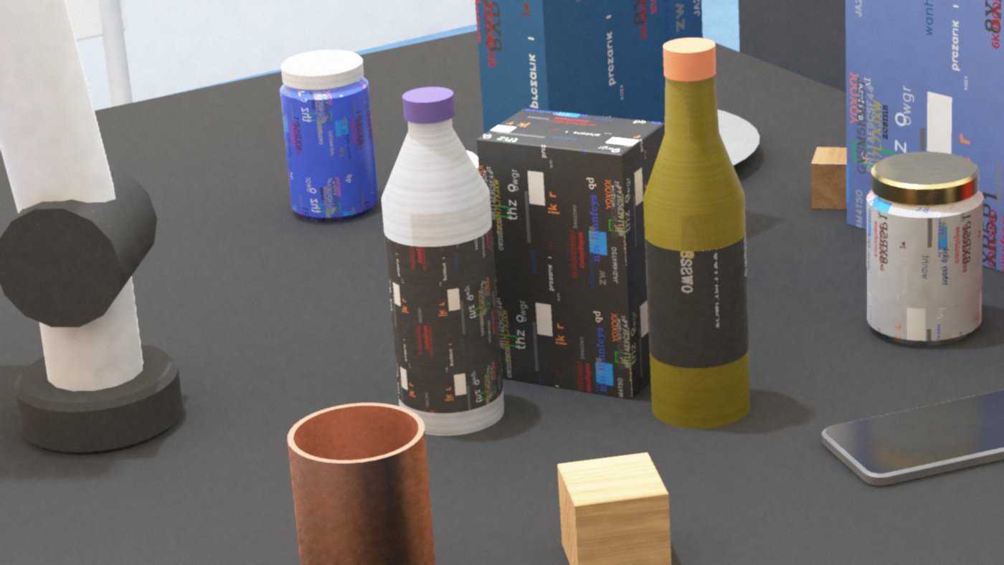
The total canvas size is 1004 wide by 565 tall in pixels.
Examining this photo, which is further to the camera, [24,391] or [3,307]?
[3,307]

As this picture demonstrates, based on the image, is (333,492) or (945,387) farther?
(945,387)

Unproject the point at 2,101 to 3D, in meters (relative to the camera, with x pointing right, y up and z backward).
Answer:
(-0.292, 0.106, -1.345)

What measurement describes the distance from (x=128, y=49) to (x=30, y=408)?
3389 mm

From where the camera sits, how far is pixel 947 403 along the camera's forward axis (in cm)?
137.9

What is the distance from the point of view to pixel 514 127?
142.8 centimetres

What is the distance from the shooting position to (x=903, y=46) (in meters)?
1.595

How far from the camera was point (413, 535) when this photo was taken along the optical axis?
1169mm

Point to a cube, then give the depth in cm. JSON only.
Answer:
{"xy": [614, 512], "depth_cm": 120.2}

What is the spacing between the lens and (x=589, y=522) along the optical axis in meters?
1.202

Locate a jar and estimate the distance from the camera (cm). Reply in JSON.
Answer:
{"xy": [328, 135], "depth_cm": 172.8}

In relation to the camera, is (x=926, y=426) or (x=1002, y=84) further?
(x=1002, y=84)

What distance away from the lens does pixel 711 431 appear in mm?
1382

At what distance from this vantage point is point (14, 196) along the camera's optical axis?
1.378 m

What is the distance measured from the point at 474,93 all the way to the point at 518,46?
0.523 meters

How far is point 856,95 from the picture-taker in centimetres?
164.3

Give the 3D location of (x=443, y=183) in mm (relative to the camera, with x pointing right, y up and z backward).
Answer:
(-34, 58, -1347)

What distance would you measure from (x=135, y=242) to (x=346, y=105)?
36.6 cm

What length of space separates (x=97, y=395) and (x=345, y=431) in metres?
0.254
